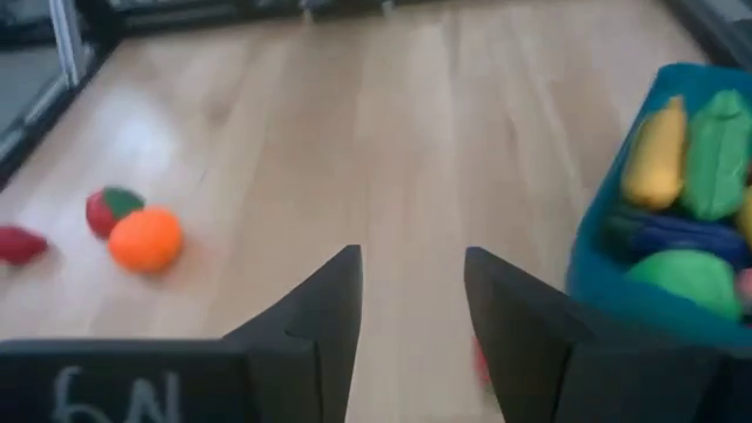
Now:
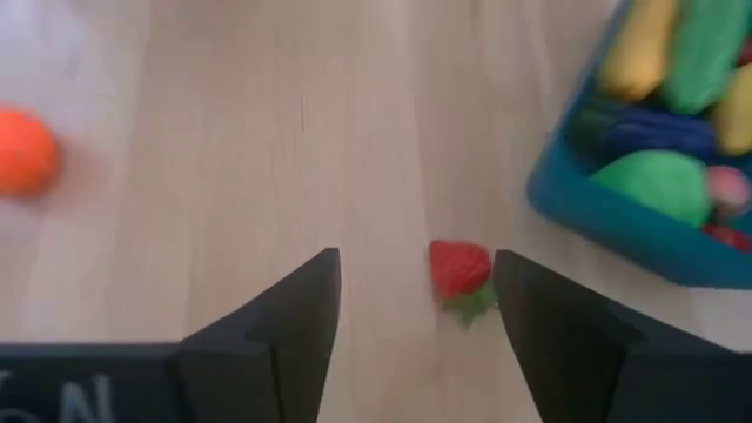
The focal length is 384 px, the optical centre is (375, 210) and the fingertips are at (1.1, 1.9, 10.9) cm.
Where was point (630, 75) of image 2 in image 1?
[648, 187]
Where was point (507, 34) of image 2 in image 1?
[539, 156]
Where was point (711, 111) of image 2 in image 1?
[735, 219]
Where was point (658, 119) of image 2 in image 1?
[683, 224]
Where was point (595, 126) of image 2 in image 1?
[622, 230]
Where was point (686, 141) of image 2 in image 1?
[714, 244]
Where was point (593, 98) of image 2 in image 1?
[619, 206]
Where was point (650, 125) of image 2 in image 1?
[675, 229]
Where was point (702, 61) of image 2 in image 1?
[715, 176]
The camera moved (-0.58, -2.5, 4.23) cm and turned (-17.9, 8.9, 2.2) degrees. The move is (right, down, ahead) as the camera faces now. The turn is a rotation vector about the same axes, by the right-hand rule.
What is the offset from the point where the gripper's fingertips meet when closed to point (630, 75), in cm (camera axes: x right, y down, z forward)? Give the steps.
Match in image 1: (648, 187)
Lens distortion: small
Without the rotation = (648, 187) rotated by (17.9, -8.9, -2.2) degrees = (578, 59)
Shift in x = 578 - 630 = -52 px
Pixels from centre = 578 - 375 = 203 px
Depth = (focal length × move right - pixels from centre × move ahead) / shift = (384 × (-0.58) - 203 × 4.23) / (-52) = (-222.72 - 858.69) / (-52) = -1081.41 / (-52) = 20.8 cm
Right of the camera ≈ 14.0 cm
Down from the camera ≈ -7.4 cm
Offset = (right, down, depth) - fingertips = (14.0, -7.4, 20.8) - (1.1, 1.9, 10.9) = (12.9, -9.3, 9.9) cm
Is that point where the fingertips would close? no
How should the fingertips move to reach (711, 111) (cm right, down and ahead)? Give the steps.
Match in image 1: (735, 219)
Lens distortion: small
Without the rotation = (735, 219) rotated by (17.9, -8.9, -2.2) degrees = (647, 90)
Shift in x = 647 - 711 = -64 px
Pixels from centre = 647 - 375 = 272 px
Depth = (focal length × move right - pixels from centre × move ahead) / shift = (384 × (-0.58) - 272 × 4.23) / (-64) = (-222.72 - 1150.56) / (-64) = -1373.28 / (-64) = 21.5 cm
Right of the camera ≈ 19.1 cm
Down from the camera ≈ -5.6 cm
Offset = (right, down, depth) - fingertips = (19.1, -5.6, 21.5) - (1.1, 1.9, 10.9) = (18.0, -7.5, 10.6) cm
Is that point where the fingertips would close? no
